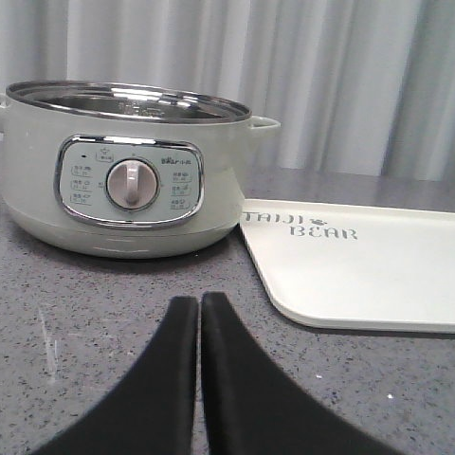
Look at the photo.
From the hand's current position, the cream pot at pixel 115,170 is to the left.
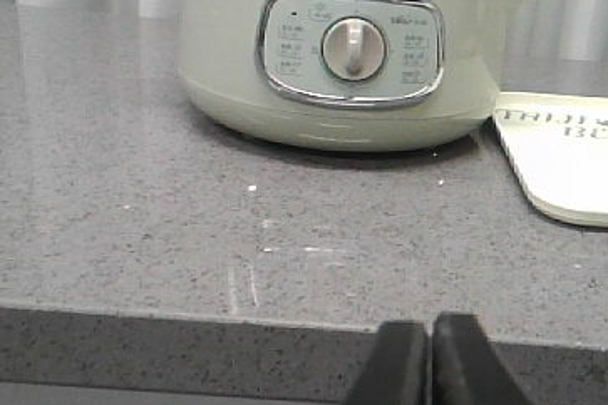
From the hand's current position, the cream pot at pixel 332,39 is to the left.
